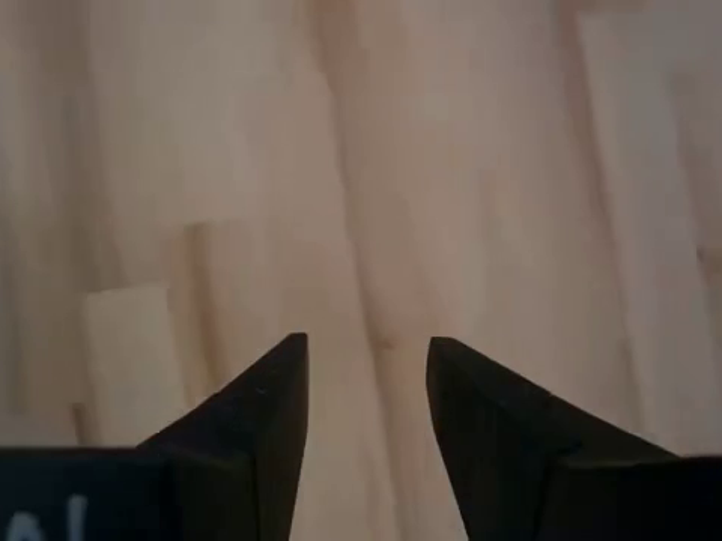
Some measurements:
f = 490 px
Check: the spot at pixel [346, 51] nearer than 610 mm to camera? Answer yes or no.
yes

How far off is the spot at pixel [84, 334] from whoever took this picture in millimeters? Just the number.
220

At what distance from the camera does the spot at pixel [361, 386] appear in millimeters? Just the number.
240

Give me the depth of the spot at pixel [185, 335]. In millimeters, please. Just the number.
228

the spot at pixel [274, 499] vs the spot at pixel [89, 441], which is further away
spot at pixel [89, 441]

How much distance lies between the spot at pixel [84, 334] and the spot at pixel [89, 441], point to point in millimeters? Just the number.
50

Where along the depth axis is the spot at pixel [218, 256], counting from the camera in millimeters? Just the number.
232

